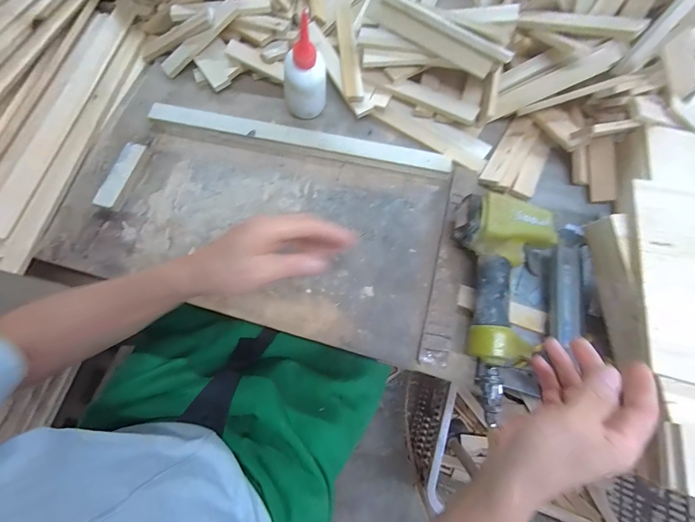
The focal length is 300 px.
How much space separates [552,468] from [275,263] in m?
0.262

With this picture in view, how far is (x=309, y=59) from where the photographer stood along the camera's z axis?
14.75 inches

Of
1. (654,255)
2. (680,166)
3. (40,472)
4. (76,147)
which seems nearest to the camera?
(40,472)

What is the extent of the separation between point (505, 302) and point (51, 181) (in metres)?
0.650

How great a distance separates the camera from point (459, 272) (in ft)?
1.300

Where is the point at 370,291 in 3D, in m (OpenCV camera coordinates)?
(0.031, 0.040, 0.401)

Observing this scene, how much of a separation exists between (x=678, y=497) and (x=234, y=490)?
101.3 centimetres

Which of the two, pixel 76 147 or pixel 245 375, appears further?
pixel 76 147

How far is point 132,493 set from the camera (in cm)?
23.0

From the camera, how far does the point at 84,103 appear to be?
0.496 m

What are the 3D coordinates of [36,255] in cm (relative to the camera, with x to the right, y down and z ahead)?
(-42.7, -0.7, 41.8)

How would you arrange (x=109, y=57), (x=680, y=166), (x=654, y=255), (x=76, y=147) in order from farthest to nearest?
(x=109, y=57)
(x=76, y=147)
(x=680, y=166)
(x=654, y=255)

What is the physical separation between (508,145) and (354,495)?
995 millimetres

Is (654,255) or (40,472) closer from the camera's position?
(40,472)

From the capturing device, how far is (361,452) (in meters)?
0.935

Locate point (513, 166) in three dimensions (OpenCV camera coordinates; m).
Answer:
(0.237, -0.135, 0.434)

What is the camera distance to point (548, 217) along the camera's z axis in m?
0.367

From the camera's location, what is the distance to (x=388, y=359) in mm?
373

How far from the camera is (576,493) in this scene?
882 mm

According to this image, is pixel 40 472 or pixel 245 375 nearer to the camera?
pixel 40 472

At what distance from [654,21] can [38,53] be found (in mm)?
872

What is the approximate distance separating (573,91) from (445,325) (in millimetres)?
371

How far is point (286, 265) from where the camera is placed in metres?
0.270
